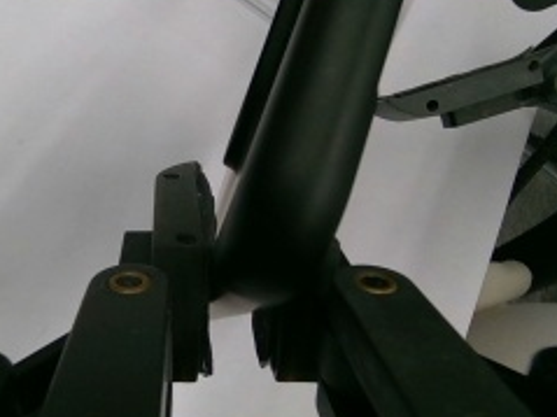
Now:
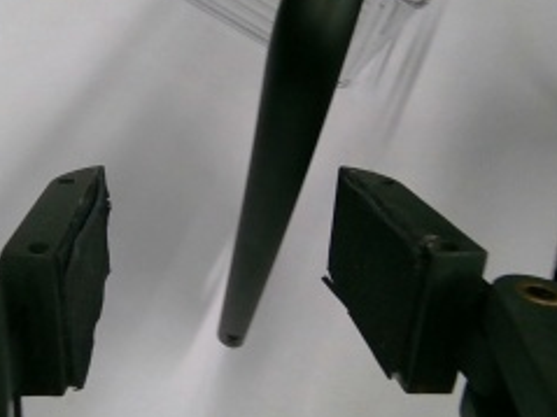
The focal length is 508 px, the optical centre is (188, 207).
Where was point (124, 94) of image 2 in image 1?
[122, 57]
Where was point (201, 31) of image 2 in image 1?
[197, 1]
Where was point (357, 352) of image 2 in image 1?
hidden
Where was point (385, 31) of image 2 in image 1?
hidden
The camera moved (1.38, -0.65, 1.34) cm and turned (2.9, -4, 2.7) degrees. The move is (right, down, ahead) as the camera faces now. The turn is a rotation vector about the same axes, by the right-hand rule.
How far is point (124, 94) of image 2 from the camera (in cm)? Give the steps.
Match in image 1: (122, 57)
Lens distortion: small
With the camera's turn undone = (122, 57) rotated by (-2.9, 4, -2.7) degrees = (152, 88)
Shift in x = 152 - 124 = 28 px
Pixels from centre = 152 - 188 = -36 px
Depth = (focal length * move right - pixels from centre * move ahead) / shift = (508 * 1.38 - (-36) * 1.34) / 28 = (701.04 - (-48.24)) / 28 = 749.28 / 28 = 26.8 cm
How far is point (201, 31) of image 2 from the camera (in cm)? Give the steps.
Match in image 1: (197, 1)
Lens distortion: small
With the camera's turn undone = (197, 1) rotated by (-2.9, 4, -2.7) degrees = (223, 29)
Shift in x = 223 - 201 = 22 px
Pixels from centre = 223 - 188 = 35 px
Depth = (focal length * move right - pixels from centre * move ahead) / shift = (508 * 1.38 - 35 * 1.34) / 22 = (701.04 - 46.9) / 22 = 654.14 / 22 = 29.7 cm
